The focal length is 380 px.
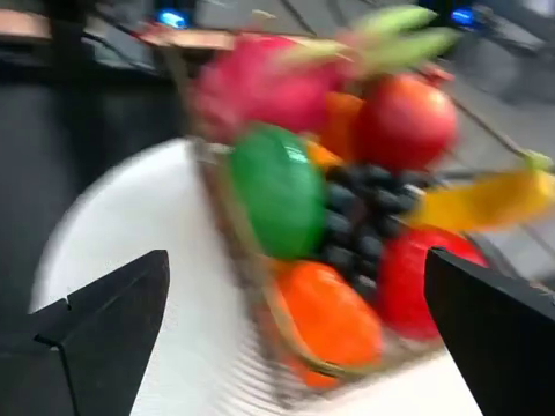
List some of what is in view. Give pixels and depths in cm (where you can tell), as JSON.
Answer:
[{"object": "basket", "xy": [246, 266]}, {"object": "pink dragon fruit", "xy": [271, 86], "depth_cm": 25.0}]

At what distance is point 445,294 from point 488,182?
185 mm

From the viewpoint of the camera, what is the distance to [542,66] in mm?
2569

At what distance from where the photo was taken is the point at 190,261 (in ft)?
0.945

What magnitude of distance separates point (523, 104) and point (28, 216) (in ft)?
10.668

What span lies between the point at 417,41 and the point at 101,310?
258 millimetres

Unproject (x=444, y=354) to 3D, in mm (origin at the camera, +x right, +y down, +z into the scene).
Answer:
(124, 108, 280)

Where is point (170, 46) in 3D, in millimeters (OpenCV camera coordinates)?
(-140, -211, 484)

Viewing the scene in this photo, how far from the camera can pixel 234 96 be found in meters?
0.257

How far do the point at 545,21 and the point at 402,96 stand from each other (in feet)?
9.801

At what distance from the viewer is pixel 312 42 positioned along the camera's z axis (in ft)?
0.813

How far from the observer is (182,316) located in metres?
0.257

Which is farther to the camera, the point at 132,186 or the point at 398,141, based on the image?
the point at 132,186

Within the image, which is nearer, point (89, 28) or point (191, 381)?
point (191, 381)

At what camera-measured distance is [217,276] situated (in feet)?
0.935

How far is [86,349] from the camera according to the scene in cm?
6.6

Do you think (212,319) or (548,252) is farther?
(548,252)

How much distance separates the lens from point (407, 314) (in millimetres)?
241
